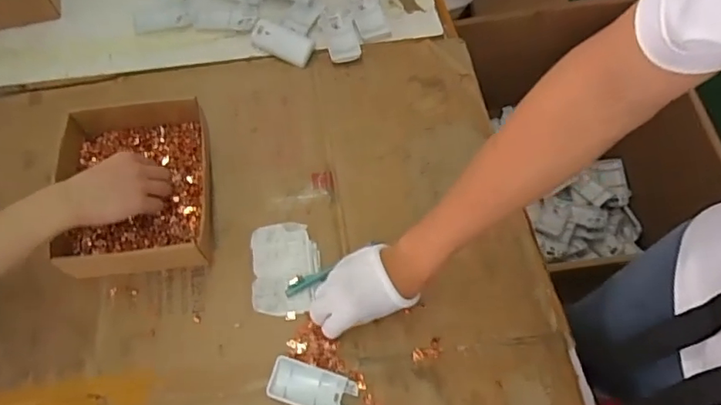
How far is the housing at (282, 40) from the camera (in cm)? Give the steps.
Opposite edges: (252, 30), (311, 55)
Real size ≈ 9.6 cm
Size in the image = √((311 - 252)² + (55 - 30)²) = 64 px
Focal length ≈ 530 px
Distance = focal length × real size / size in the image = 530 × 9.6 / 64 = 79.5 cm
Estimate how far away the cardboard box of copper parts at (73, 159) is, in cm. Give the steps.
Opposite edges: (133, 103), (133, 273)
Real size ≈ 21.8 cm
Size in the image = 273 - 103 = 170 px
Distance = focal length × real size / size in the image = 530 × 21.8 / 170 = 68.0 cm
